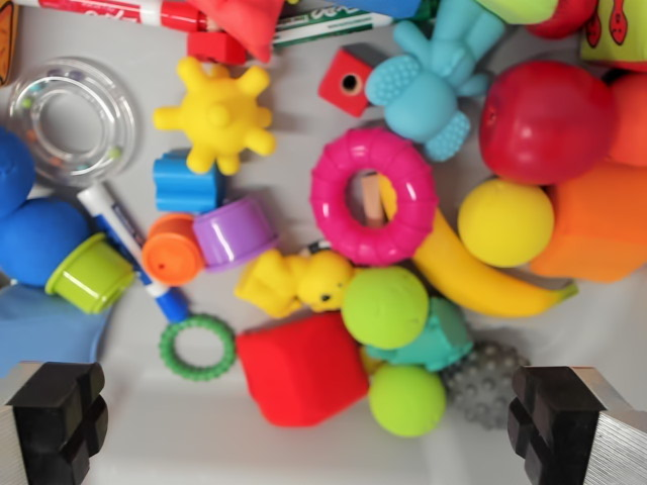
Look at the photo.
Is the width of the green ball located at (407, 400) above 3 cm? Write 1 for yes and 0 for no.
1
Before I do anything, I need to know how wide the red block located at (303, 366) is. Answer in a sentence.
The real-world width of the red block located at (303, 366) is close to 9.7 cm.
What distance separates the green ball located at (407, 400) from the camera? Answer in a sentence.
The picture puts the green ball located at (407, 400) at a depth of 38.6 cm.
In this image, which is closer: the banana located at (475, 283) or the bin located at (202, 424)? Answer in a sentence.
Comparing the banana located at (475, 283) with the bin located at (202, 424), the nearer to the camera is the banana.
